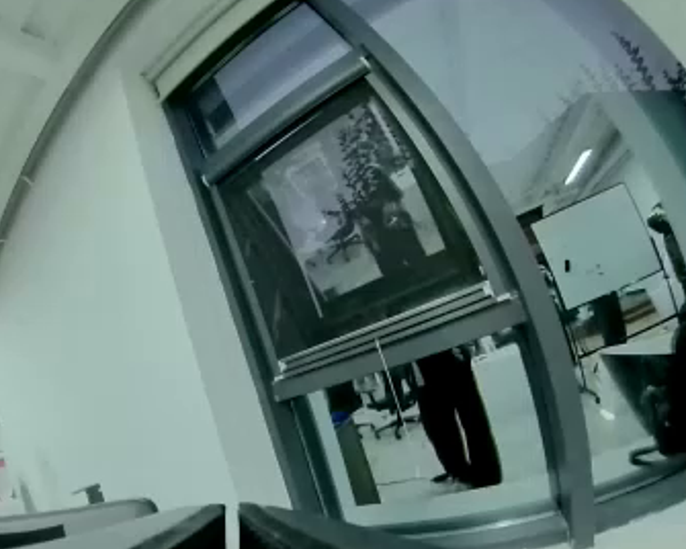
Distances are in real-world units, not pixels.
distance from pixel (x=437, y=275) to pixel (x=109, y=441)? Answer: It comes to 1.204 m.
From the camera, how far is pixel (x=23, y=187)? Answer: Its depth is about 1.313 m.
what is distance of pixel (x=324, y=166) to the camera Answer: It's 0.994 m away.
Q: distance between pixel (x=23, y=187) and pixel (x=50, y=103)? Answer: approx 0.692 m
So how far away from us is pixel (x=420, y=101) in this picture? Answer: 0.864 m from the camera.
